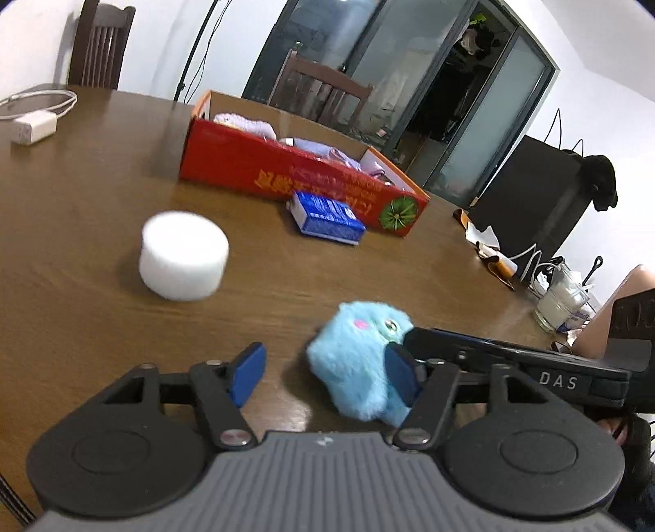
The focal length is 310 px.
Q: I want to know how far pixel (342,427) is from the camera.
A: 0.160 m
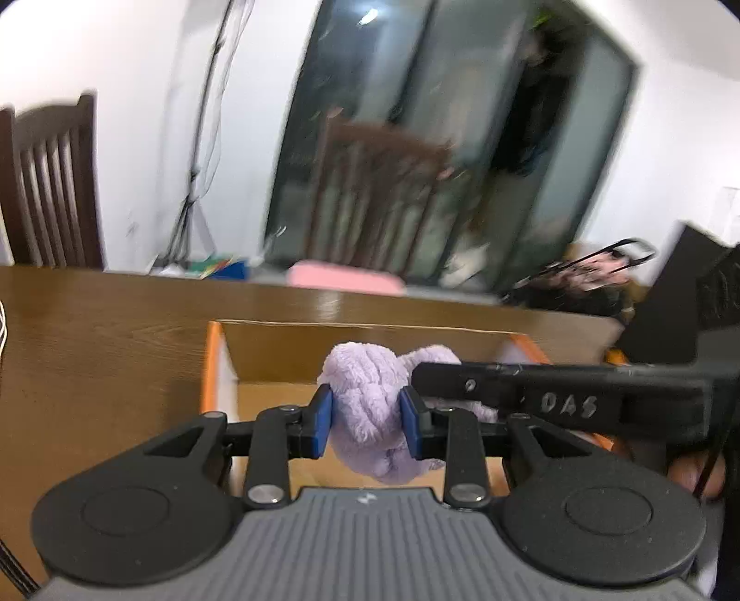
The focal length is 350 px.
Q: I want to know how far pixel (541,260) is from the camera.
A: 2.450 m
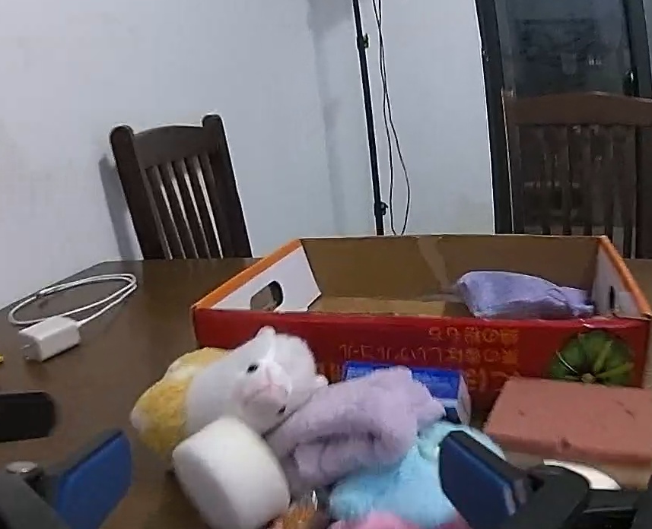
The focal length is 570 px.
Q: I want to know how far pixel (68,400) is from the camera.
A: 0.436 m
